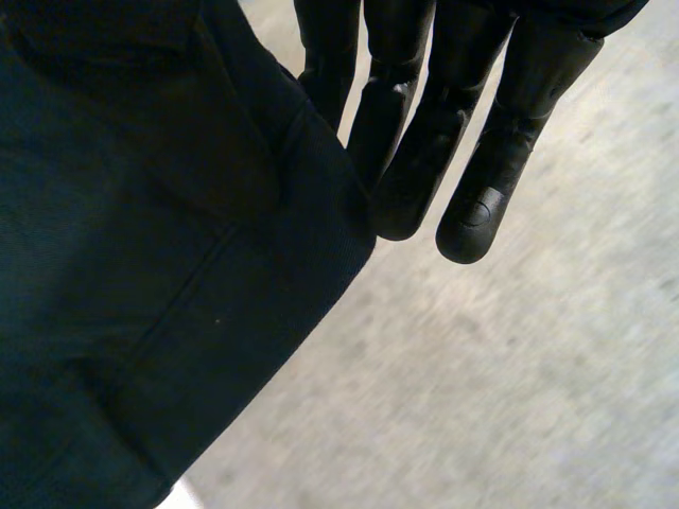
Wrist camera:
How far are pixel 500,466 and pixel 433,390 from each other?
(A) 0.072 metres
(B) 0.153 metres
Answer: B
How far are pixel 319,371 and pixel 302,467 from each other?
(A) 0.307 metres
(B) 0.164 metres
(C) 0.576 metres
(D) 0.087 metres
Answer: B
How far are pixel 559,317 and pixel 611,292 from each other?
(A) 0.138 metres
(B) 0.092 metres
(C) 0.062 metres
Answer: B
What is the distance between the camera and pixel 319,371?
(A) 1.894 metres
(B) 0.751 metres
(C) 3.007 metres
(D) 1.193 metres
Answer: B
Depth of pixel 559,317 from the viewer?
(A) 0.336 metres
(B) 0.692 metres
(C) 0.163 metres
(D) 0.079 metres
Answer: B
